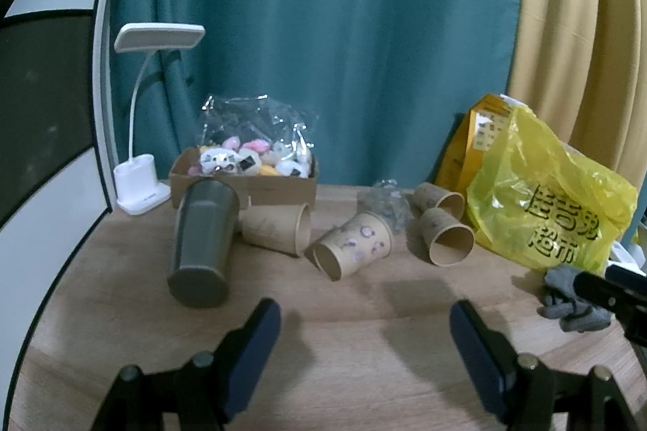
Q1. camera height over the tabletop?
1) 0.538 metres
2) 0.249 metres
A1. 2)

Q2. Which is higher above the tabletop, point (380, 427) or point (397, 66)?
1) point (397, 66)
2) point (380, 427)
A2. 1)

